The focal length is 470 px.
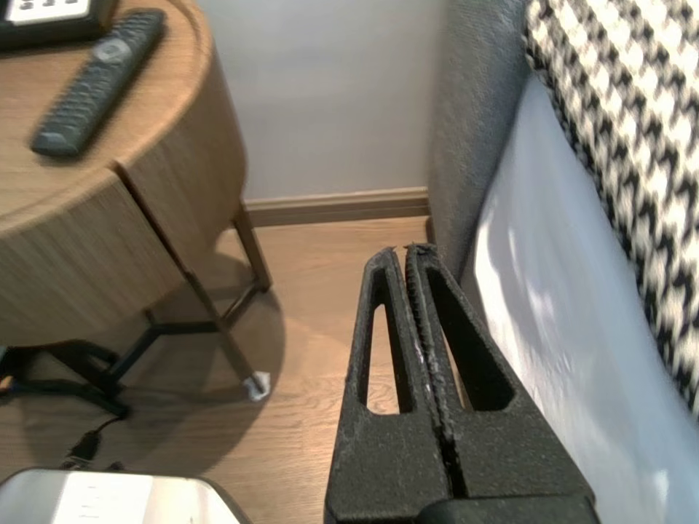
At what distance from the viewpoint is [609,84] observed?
0.923 feet

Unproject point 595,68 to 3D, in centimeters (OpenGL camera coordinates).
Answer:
(15.0, 11.8, -29.0)

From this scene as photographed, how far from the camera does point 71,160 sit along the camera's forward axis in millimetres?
363

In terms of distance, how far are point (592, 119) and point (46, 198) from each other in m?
0.380

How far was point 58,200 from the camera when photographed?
1.122 ft

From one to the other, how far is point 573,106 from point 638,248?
10.5cm

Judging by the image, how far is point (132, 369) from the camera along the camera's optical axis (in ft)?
2.736

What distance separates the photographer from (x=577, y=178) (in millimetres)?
371

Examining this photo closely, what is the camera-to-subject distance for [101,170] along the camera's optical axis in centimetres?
35.7

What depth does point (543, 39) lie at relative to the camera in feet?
1.104

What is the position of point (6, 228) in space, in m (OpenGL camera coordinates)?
(-0.245, 0.024, -0.325)

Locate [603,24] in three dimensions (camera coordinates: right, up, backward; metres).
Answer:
(0.157, 0.148, -0.294)

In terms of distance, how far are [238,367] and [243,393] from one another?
4.7 cm

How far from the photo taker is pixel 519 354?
1.595 feet

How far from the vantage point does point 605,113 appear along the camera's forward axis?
280mm

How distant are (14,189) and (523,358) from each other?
0.473m
